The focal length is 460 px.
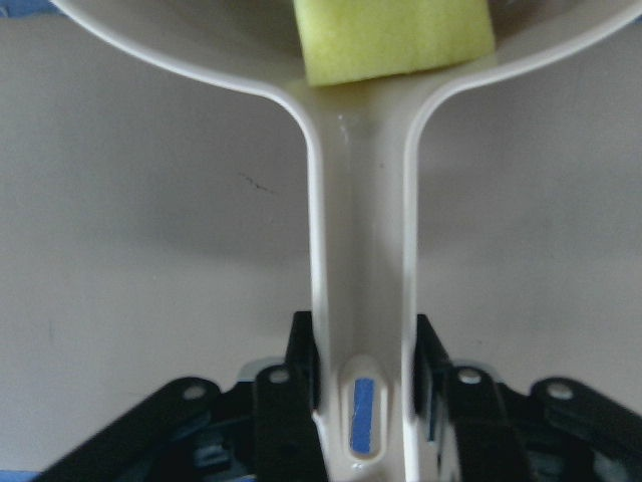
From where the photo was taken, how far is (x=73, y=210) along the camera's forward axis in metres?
0.190

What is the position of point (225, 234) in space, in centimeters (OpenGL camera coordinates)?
(-4.2, 0.2, -19.6)

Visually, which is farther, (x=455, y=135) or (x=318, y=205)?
(x=455, y=135)

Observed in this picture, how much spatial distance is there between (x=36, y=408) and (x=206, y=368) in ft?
0.263

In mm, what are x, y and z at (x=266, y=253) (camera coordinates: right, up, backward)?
(-25, -6, -198)

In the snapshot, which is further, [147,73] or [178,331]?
[178,331]

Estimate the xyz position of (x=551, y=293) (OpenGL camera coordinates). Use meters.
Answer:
(0.101, -0.024, -0.207)

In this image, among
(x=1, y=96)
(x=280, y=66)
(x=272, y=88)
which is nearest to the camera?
(x=272, y=88)

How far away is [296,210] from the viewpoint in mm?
194

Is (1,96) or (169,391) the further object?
(1,96)

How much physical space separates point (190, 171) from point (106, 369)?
0.097 meters

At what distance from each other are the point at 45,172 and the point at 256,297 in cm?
9.9

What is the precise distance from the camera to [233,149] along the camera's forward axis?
0.188m

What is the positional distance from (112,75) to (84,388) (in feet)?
0.447

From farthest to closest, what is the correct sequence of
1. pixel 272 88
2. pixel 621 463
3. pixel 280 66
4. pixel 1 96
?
pixel 1 96 > pixel 280 66 > pixel 272 88 > pixel 621 463

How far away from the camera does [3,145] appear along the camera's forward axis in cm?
18.3

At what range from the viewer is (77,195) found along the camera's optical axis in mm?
189

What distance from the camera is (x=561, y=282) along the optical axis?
0.673 ft

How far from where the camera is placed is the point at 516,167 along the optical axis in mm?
194

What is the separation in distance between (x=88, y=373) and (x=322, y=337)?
13.1 centimetres

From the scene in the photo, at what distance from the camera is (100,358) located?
0.206m

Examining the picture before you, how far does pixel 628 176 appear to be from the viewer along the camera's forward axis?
19.5 centimetres

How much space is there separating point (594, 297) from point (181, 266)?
183 millimetres
